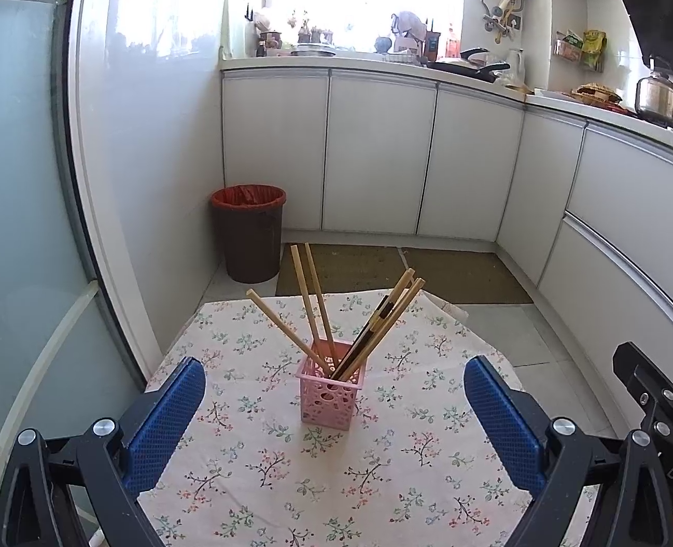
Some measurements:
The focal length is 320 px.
The point at 302,363 sits 37.1 centimeters from the camera.
The point at 456,101 sits 103.1 centimeters from the camera.
The point at 323,421 sits 39.5 centimeters from the camera.
The point at 484,238 sits 136.5 centimeters from the camera.
The point at 475,208 sits 127.9 centimeters from the camera.
